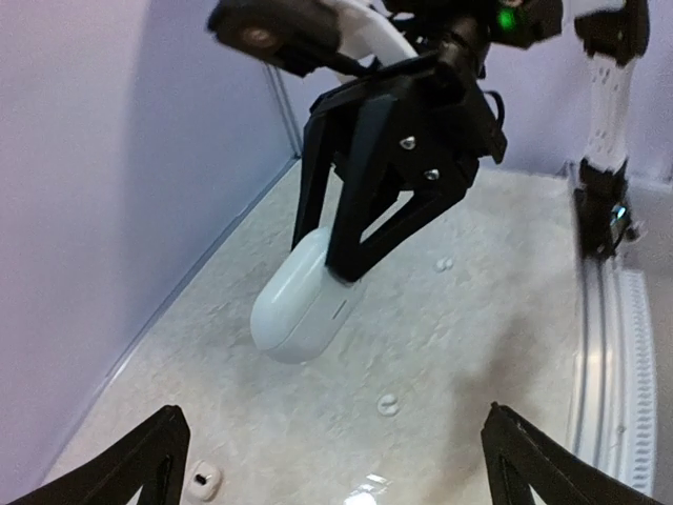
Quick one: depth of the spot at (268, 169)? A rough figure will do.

~37 in

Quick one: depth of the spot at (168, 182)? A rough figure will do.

~26 in

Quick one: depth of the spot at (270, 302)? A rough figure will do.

~6 in

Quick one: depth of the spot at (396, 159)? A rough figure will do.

~6 in

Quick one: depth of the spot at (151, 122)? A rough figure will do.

~24 in

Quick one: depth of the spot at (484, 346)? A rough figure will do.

~18 in

